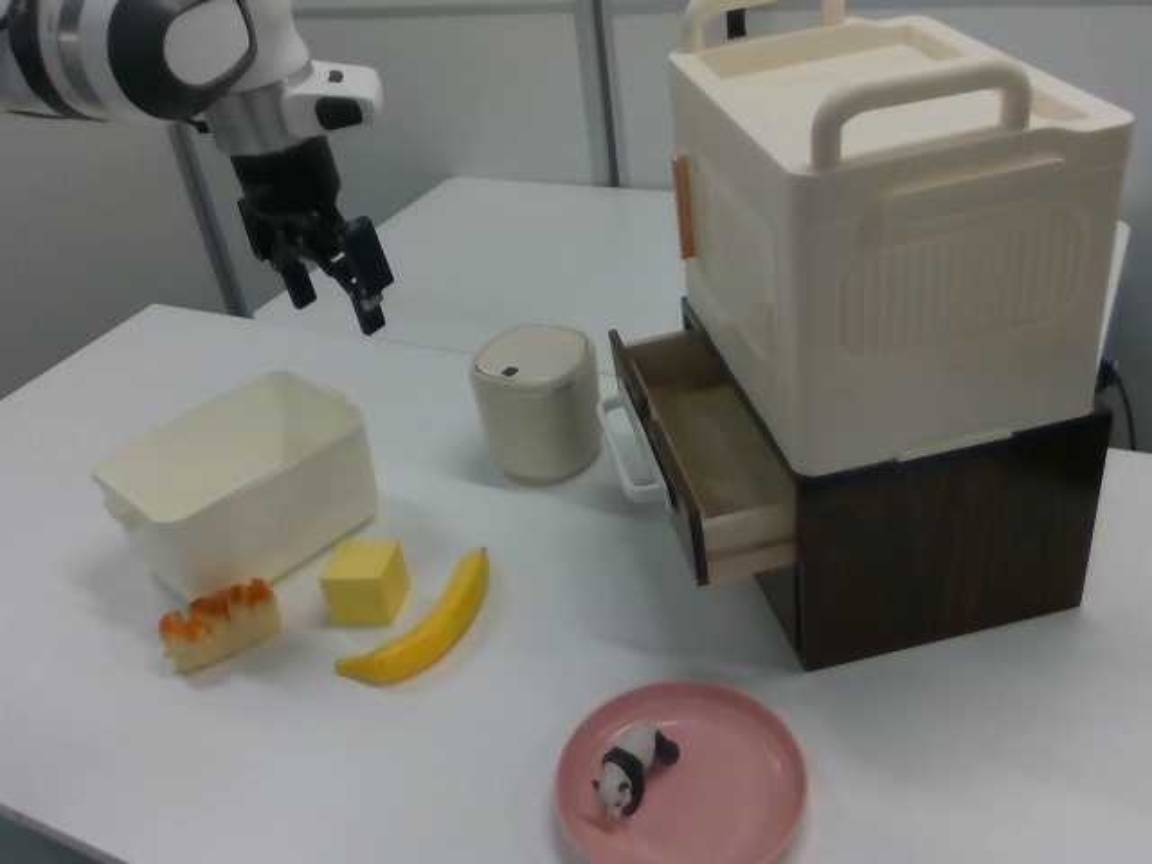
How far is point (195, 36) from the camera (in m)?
0.693
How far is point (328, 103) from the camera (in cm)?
79.7
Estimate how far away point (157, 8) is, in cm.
67.3
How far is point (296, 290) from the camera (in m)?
0.953
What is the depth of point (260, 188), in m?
0.829
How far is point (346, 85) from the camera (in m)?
0.803
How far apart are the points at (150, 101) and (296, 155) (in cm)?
14.2
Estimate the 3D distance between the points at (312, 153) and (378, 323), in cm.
14.8
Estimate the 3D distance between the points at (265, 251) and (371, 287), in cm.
13.5
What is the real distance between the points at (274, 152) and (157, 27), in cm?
15.4
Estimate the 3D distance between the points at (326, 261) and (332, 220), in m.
0.033
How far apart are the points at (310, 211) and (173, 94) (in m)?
0.164
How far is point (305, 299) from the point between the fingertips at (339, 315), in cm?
4.4
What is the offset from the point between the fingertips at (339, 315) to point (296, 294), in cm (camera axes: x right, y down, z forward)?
-4.0, -2.0, 1.2
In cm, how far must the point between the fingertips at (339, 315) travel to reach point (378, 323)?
5.7
